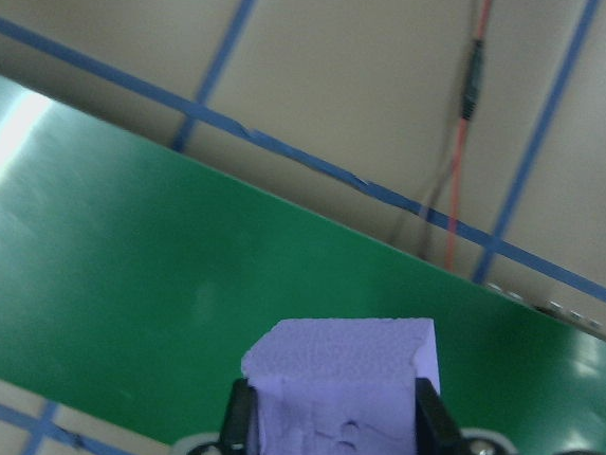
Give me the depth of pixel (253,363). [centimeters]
Approximately 15 cm.
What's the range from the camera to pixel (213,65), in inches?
That's 13 in.
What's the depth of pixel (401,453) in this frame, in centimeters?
14 cm, roughly.
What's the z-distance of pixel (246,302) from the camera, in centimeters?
27 cm.
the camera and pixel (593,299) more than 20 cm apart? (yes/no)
yes
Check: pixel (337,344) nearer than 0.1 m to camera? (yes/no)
no
